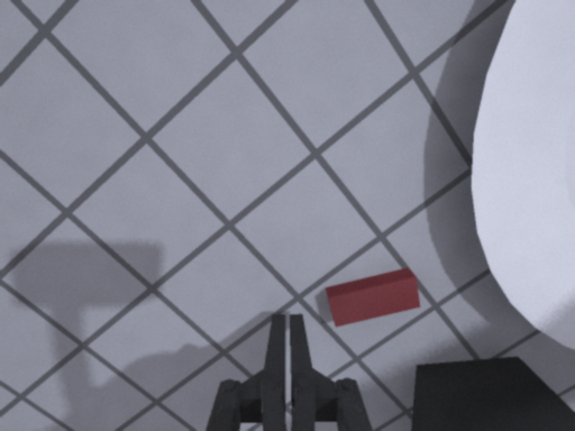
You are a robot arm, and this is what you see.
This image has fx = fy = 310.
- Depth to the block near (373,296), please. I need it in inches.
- 6 inches.
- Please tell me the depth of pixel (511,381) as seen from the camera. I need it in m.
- 0.17 meters.
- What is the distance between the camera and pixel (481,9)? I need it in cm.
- 13 centimeters.
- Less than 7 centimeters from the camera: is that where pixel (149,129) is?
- Nope.
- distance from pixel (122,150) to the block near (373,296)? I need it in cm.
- 14 centimeters.
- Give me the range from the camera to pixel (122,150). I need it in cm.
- 14 centimeters.
